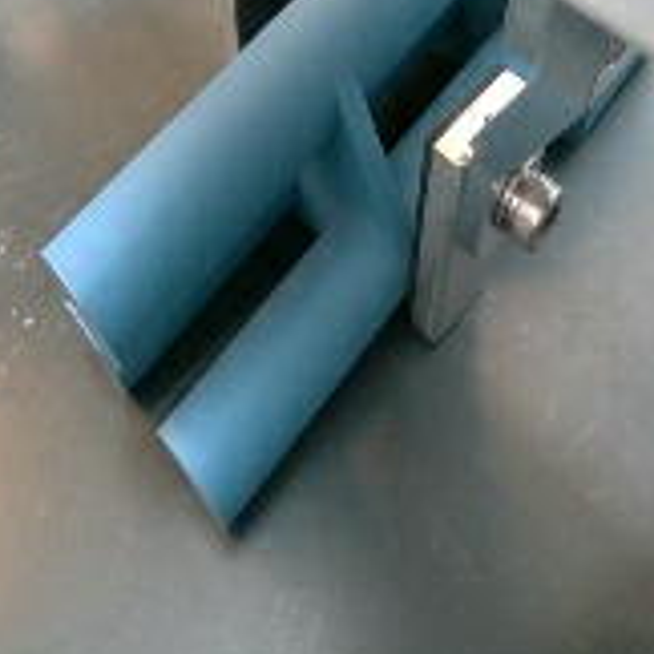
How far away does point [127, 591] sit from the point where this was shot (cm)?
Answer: 11.8
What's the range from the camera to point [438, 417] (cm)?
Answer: 12.9
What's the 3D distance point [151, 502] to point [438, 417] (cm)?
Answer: 5.9
